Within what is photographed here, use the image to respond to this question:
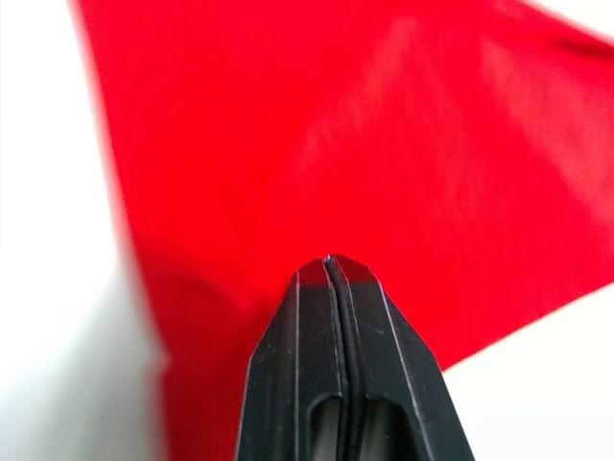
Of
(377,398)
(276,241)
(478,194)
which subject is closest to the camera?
(377,398)

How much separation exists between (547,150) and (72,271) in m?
0.20

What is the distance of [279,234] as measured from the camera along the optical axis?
116 millimetres

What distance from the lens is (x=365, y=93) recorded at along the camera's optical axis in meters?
0.17

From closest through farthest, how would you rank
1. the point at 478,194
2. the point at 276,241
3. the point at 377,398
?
the point at 377,398, the point at 276,241, the point at 478,194

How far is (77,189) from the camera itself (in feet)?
0.44

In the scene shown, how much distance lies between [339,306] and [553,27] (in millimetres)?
225

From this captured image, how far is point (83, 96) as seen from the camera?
0.16m

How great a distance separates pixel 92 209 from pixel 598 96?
23.8 cm

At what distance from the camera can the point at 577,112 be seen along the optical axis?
0.18m

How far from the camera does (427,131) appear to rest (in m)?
0.16

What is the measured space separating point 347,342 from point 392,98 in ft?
0.44

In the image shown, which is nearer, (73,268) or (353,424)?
(353,424)

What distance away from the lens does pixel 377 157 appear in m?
0.15

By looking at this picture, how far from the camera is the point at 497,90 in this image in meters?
0.18

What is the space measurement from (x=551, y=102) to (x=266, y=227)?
0.532ft

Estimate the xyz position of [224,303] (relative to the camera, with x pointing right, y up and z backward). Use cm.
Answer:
(-2.3, -2.1, -10.4)

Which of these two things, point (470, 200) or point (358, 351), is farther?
point (470, 200)

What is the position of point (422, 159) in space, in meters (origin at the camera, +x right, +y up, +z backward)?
(0.047, 0.028, -0.154)

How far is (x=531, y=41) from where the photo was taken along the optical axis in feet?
0.66

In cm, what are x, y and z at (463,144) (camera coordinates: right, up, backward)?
(6.7, 3.6, -16.3)

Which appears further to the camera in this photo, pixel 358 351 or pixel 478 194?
pixel 478 194

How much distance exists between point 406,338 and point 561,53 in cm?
21.3
